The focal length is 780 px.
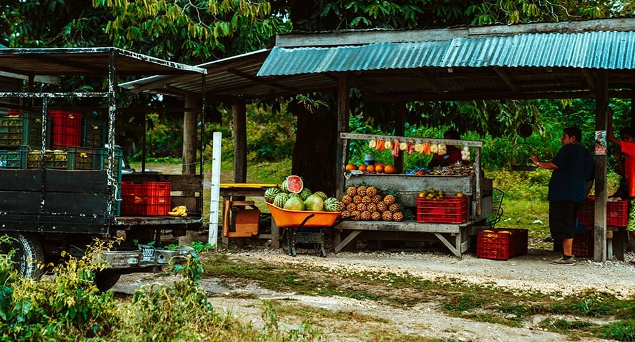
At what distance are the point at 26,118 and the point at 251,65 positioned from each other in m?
5.22

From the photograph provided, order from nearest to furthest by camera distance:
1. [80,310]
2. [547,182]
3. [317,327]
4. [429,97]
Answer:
[80,310] → [317,327] → [429,97] → [547,182]

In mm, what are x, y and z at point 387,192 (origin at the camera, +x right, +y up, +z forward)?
(1146, -357, 12813)

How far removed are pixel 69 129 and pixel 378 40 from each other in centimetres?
567

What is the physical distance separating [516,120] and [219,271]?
8867mm

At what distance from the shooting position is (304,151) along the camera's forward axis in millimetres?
16219

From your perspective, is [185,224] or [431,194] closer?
[185,224]

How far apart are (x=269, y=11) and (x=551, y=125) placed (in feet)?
41.1

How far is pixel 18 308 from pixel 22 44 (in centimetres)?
1218

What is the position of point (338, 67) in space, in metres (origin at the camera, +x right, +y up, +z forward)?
(0.33, 1.64, 12.31)

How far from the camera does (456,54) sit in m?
11.9

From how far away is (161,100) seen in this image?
17.9 m

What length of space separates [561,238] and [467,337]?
17.4ft

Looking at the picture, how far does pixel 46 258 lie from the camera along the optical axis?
8633 millimetres

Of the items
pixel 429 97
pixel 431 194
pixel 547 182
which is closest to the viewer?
pixel 431 194

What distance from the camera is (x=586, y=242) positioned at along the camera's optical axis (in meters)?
12.5

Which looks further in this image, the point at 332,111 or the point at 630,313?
the point at 332,111

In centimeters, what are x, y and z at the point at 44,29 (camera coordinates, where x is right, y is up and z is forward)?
(-574, 298, 1637)

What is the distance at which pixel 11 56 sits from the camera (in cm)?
877

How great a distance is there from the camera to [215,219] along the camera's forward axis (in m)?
13.2

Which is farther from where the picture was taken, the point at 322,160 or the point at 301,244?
the point at 322,160

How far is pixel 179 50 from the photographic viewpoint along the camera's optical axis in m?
15.6

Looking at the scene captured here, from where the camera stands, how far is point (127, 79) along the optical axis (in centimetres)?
1619
